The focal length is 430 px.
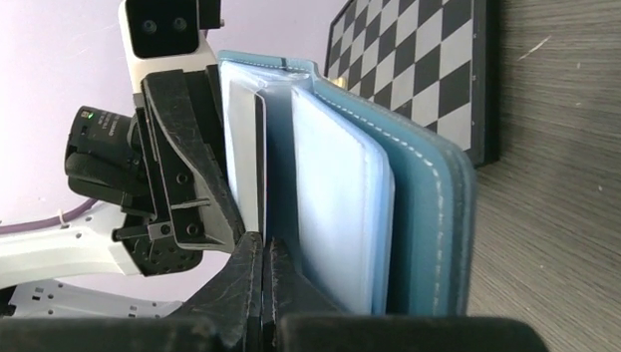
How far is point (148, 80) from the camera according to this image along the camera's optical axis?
0.233 meters

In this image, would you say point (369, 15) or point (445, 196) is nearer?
point (445, 196)

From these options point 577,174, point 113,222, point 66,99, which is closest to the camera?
point 577,174

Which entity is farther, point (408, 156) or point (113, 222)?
point (113, 222)

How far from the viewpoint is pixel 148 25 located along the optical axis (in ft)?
0.821

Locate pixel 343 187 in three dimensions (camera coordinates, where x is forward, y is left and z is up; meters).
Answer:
(0.099, -0.007, -0.003)

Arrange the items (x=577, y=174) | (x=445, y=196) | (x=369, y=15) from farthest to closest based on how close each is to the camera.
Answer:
(x=369, y=15) → (x=577, y=174) → (x=445, y=196)

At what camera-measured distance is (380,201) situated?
3.45 inches

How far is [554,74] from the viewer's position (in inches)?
11.20

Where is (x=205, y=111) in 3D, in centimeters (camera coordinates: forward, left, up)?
(24.5, 6.0, 3.7)

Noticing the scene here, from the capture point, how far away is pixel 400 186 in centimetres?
9.0

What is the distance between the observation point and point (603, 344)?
0.216 metres

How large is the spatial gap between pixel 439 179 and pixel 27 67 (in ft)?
2.485

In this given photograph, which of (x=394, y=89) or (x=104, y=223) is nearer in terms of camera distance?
(x=104, y=223)

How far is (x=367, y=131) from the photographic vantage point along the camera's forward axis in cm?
10.0

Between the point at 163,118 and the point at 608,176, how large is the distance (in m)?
0.235

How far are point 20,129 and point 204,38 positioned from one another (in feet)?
1.856

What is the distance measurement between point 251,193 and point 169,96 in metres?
0.104

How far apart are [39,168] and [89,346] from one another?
0.798 meters

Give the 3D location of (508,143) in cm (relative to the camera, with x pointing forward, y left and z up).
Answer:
(30.5, -13.4, 2.2)

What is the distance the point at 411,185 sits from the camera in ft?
0.287

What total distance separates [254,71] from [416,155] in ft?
0.255

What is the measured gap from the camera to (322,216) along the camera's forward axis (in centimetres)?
11.2
